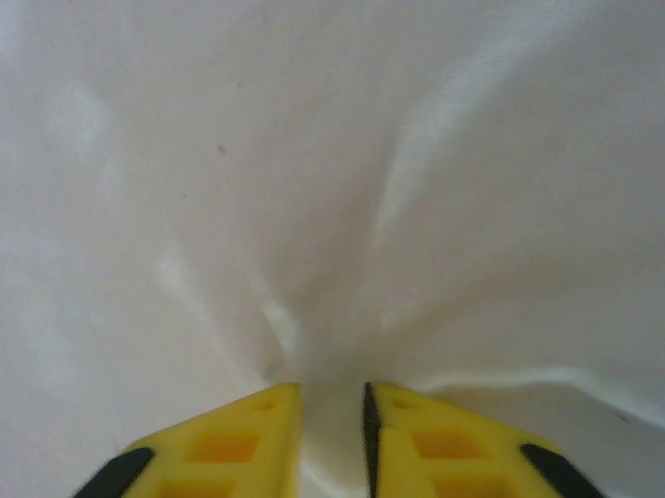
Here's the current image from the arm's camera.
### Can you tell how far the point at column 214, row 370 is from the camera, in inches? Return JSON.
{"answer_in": 4.5}

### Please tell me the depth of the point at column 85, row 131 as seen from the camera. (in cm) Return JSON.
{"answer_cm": 10.2}

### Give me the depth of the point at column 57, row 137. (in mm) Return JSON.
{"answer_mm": 107}

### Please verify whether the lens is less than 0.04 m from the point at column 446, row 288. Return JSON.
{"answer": false}

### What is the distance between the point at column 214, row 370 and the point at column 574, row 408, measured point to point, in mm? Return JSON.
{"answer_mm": 87}

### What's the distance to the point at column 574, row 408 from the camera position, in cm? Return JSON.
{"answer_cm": 7.6}

